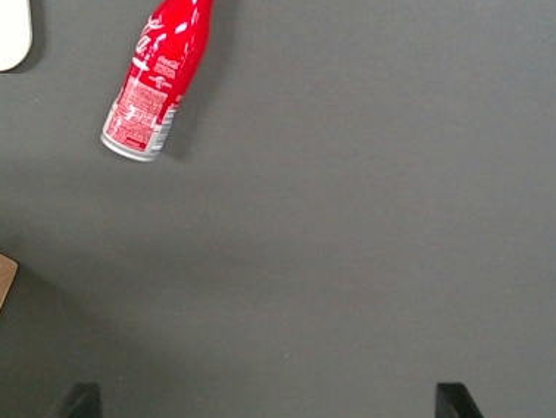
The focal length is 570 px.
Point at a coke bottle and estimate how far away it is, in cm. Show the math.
Pixel: (171, 44)
Edges: (140, 39), (199, 62)
Size in the image = √((199 - 140)² + (62 - 39)²) = 63 px
Actual size ≈ 5.0 cm
Depth = focal length × actual size / size in the image = 570 × 5.0 / 63 = 45.2 cm
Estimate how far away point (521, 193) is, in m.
0.537
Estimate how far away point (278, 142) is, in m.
0.525
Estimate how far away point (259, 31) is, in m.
0.498
